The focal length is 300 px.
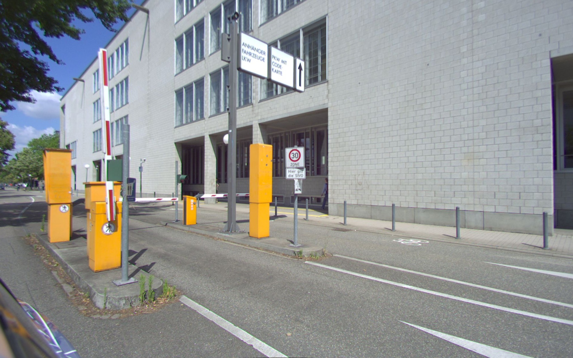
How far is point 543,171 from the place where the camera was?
8174mm

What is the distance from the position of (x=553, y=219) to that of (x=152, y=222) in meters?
11.1

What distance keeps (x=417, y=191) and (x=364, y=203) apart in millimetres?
2160

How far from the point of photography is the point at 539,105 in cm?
825

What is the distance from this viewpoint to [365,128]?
39.5 feet

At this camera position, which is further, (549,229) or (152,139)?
(152,139)

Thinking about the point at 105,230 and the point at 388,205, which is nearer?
the point at 105,230

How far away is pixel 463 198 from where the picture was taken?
31.3ft

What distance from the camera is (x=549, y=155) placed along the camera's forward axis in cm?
807

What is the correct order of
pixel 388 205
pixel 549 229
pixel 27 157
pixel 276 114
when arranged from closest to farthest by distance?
pixel 549 229
pixel 388 205
pixel 276 114
pixel 27 157

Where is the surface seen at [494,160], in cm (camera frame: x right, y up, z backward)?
(640, 52, -895)

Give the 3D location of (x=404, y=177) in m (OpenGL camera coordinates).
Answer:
(4.49, 0.04, -10.90)

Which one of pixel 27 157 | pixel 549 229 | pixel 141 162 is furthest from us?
pixel 27 157

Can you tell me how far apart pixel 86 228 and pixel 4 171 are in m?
87.4

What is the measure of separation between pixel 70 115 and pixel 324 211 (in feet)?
198

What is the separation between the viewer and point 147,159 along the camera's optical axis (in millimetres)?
28571

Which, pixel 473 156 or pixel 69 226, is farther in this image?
pixel 473 156

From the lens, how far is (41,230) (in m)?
7.97

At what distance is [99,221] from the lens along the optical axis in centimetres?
1043

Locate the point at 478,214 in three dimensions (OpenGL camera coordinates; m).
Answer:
(6.11, -1.11, -9.24)

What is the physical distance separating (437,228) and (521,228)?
2.15 metres

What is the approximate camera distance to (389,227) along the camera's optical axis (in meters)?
9.32

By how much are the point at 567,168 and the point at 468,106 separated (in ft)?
12.7
